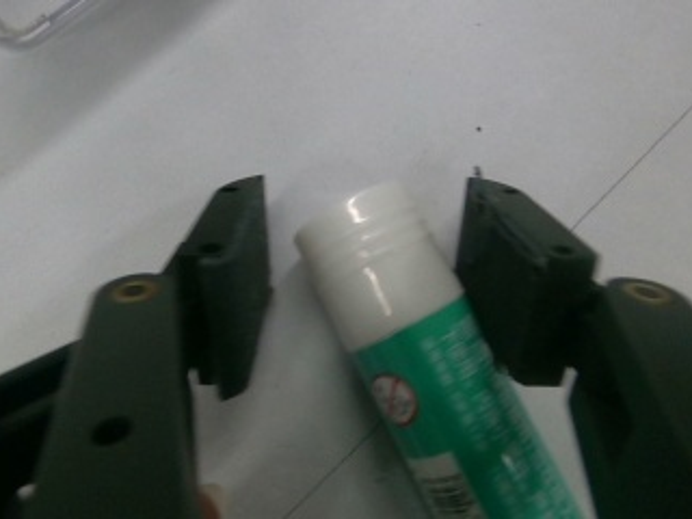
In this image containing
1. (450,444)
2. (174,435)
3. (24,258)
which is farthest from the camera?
(24,258)

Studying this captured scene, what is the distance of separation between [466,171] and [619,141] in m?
0.04

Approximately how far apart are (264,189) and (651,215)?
9.4 centimetres

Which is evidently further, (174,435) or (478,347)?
(478,347)

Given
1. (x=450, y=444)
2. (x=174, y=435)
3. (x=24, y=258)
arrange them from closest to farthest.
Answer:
(x=174, y=435), (x=450, y=444), (x=24, y=258)

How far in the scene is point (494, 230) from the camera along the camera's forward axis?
0.266 ft

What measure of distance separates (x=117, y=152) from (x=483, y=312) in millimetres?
88

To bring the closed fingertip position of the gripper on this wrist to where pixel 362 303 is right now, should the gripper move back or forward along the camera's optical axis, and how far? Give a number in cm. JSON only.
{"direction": "back", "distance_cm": 2.3}

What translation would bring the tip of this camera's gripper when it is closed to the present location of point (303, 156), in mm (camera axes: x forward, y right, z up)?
(4, -12, 20)

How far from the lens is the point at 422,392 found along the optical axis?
0.08 meters

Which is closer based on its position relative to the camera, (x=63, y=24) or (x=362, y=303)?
(x=362, y=303)

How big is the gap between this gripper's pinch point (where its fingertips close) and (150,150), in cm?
5.2

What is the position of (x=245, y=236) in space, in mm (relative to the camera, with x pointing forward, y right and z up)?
(77, -17, 4)

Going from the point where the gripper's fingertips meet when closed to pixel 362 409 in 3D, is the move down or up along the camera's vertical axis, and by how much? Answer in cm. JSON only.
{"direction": "down", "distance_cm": 3.8}

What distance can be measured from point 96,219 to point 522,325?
0.301ft

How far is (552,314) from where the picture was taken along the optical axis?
0.07 meters

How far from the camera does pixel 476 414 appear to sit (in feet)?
0.26

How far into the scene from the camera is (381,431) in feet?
0.34

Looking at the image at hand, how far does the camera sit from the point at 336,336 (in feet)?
0.35

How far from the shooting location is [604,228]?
0.12 meters

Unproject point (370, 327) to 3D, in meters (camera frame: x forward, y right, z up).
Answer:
(0.084, 0.004, -0.012)

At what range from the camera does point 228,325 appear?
7.3 centimetres

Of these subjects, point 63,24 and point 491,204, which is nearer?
point 491,204

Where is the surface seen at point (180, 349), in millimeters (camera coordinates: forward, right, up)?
(61, -22, -12)

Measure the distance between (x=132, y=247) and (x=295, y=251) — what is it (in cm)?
3.7

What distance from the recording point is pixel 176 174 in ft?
0.36
